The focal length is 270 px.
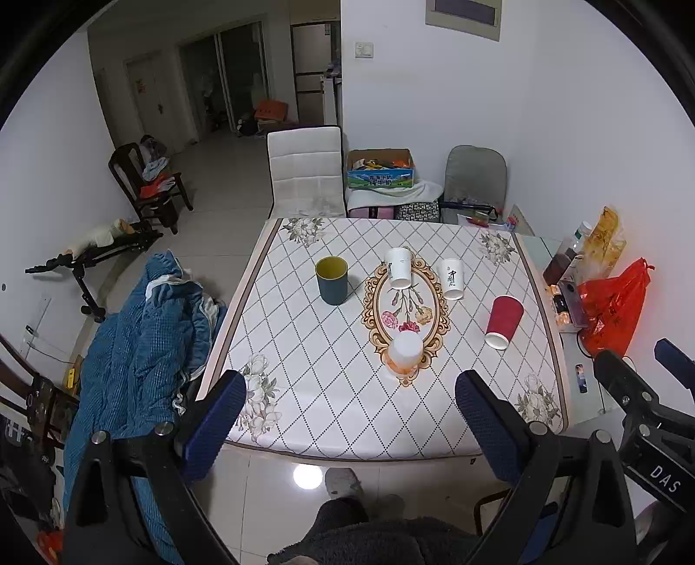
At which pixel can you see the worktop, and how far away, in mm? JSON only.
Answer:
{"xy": [304, 348], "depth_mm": 578}

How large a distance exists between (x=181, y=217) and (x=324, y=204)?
1.717 meters

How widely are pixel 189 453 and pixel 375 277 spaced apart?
2.160 feet

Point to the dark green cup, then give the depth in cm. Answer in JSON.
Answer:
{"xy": [331, 280], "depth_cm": 56.7}

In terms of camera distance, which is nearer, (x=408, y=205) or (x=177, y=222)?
(x=408, y=205)

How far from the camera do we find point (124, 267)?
5.791 feet

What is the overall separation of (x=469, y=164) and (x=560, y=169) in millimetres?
585

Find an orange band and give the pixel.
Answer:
(401,364)

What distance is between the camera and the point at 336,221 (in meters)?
0.850

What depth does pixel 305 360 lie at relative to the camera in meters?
0.561

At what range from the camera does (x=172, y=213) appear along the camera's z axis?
199.8cm

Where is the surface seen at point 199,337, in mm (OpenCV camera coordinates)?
(-627, 175, 979)

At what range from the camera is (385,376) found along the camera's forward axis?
53.7 cm

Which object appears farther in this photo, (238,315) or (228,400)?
(238,315)

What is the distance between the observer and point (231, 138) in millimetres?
3527

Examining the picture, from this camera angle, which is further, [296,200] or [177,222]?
[177,222]

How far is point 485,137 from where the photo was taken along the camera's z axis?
3.803 feet

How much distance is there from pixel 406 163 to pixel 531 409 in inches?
51.07

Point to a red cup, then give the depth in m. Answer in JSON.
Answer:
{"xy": [504, 322], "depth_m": 0.529}

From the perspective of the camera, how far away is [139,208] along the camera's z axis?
1810mm

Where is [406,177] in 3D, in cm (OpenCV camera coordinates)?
(29.0, -58.9, 122.3)
